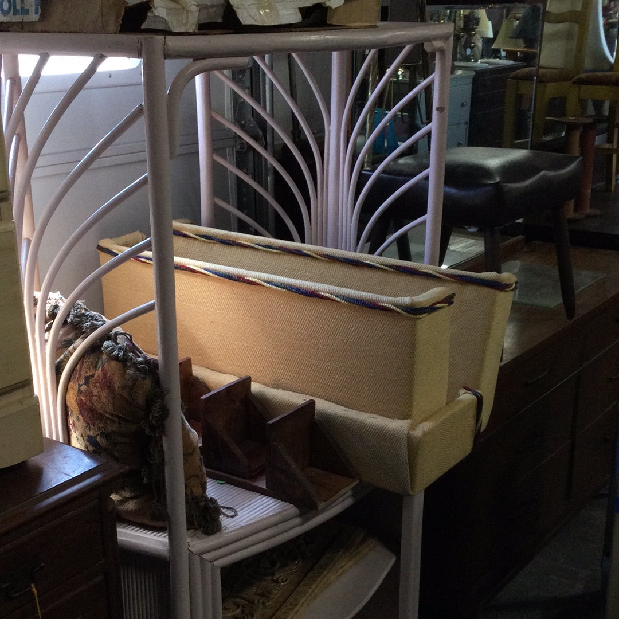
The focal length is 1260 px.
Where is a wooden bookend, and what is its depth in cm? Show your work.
Pixel: (304, 461)
Opposite edges: (283, 415), (324, 504)
Size in pixels = sqrt((324 - 283)**2 + (504 - 415)**2) = 98 px
True size ~ 13.3 cm
Distance = focal length * true size / size in pixels = 1260 * 13.3 / 98 = 171.0 cm
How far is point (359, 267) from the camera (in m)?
1.913
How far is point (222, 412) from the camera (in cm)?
174.7
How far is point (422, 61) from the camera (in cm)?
240.6
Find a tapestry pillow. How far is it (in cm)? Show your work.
Pixel: (128, 419)
Opposite edges: (55, 294), (206, 532)
Size in pixels = sqrt((206 - 55)**2 + (532 - 294)**2) = 282 px
True size ~ 35.2 cm
Distance = focal length * true size / size in pixels = 1260 * 35.2 / 282 = 157.3 cm
